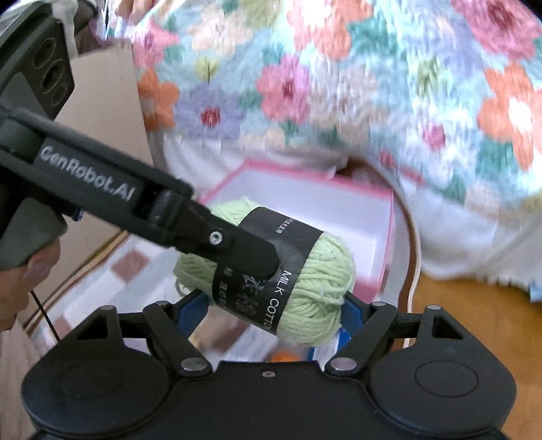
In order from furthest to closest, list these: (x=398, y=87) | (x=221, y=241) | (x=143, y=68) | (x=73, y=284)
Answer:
(x=143, y=68) → (x=73, y=284) → (x=398, y=87) → (x=221, y=241)

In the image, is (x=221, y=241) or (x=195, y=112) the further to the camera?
(x=195, y=112)

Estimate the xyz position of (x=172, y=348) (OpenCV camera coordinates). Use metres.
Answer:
(-0.027, 0.032, 0.062)

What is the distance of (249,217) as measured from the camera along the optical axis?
5.12 inches

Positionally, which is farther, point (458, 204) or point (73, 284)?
point (73, 284)

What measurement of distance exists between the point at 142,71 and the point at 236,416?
2.011 feet

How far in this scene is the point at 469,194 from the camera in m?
0.310

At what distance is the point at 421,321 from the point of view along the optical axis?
0.072 metres

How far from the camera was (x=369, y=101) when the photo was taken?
0.342 m

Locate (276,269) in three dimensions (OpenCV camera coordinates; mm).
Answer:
(4, 16, 117)

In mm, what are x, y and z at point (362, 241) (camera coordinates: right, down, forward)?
(181, 13, 464)

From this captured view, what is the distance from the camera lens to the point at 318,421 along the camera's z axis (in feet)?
0.129

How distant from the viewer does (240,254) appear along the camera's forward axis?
0.351 ft

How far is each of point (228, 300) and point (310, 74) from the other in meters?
0.420

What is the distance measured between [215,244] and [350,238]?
0.412 metres

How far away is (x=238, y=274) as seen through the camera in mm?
120

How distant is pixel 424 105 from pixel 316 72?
190mm

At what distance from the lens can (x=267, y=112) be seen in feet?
1.641

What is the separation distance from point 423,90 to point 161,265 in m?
0.526

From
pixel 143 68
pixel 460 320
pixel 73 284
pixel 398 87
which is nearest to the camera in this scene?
pixel 398 87

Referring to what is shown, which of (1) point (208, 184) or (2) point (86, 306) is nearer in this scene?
(2) point (86, 306)

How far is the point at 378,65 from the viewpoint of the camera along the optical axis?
11.48 inches

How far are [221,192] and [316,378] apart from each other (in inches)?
14.65
